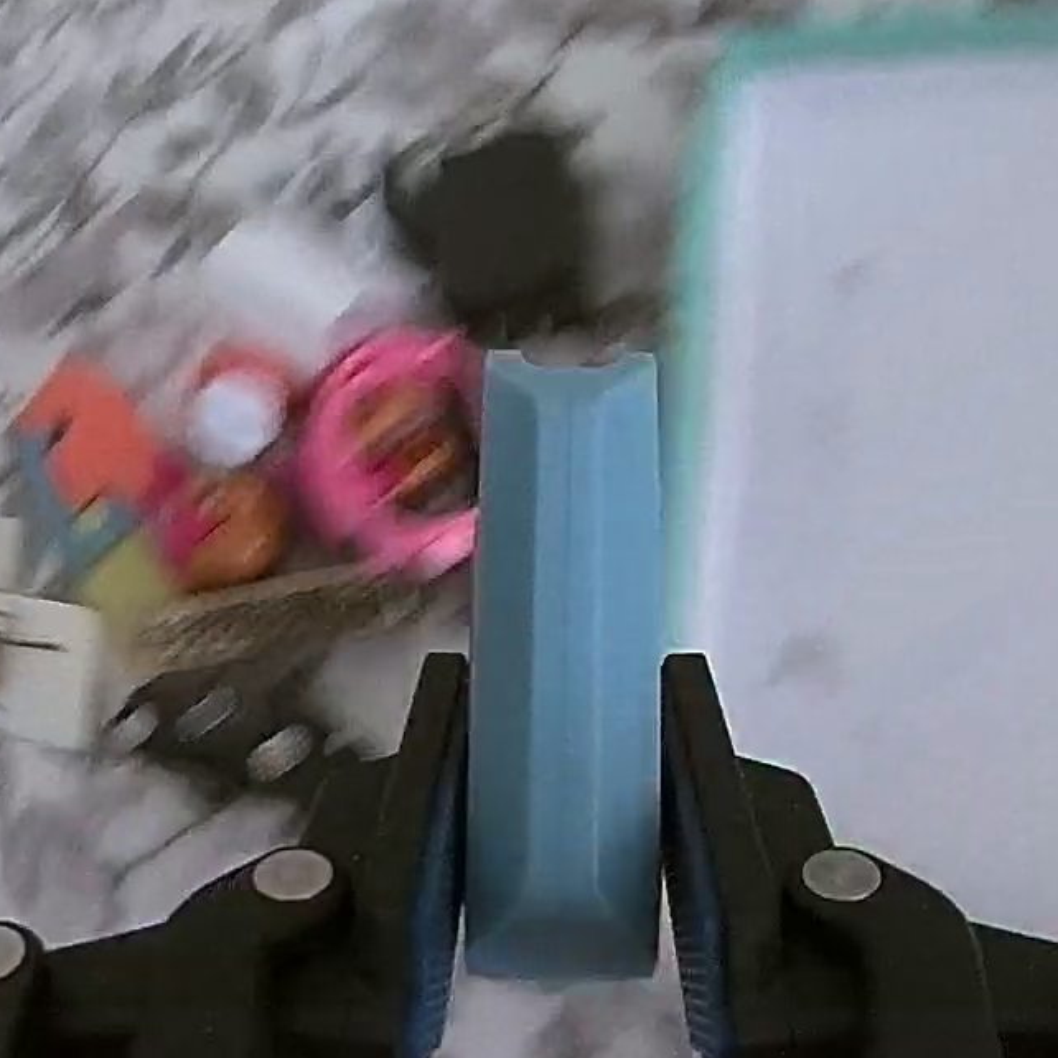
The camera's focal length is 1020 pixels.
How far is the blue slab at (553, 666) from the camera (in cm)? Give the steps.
Real span ≈ 1.8 cm
Edge pixels: (471, 665), (657, 669)
Span in the image = √((657 - 471)² + (669 - 665)²) = 186 px
Depth = focal length · real span / span in the image = 1020 · 1.8 / 186 = 9.9 cm
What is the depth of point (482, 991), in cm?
19.5
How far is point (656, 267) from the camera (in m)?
0.274
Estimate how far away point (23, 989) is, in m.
0.060
